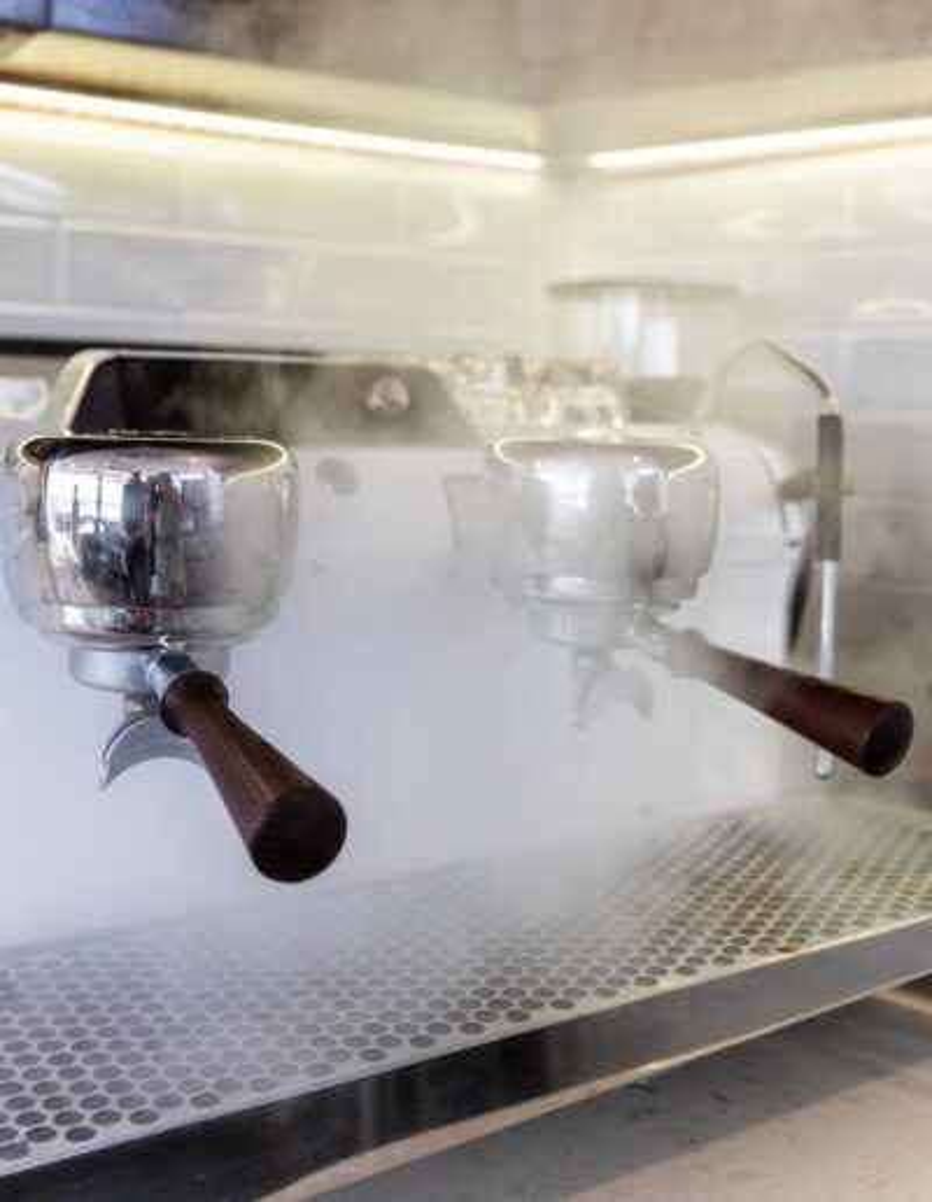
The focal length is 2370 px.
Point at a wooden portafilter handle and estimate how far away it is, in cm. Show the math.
Location: (800, 702)
Endpoints: (660, 641), (907, 748)
Apparent size = √((907 − 660)² + (748 − 641)²) = 269 px
Physical size ≈ 11.2 cm
Distance from the camera = focal length × physical size / apparent size = 2370 × 11.2 / 269 = 98.7 cm
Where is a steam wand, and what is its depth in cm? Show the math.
Location: (821, 492)
Endpoints: (774, 343), (830, 772)
Apparent size = √((830 − 774)² + (772 − 343)²) = 433 px
Physical size ≈ 22.2 cm
Distance from the camera = focal length × physical size / apparent size = 2370 × 22.2 / 433 = 121.5 cm
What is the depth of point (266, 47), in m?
1.299
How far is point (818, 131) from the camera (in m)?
1.500
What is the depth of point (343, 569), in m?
1.120
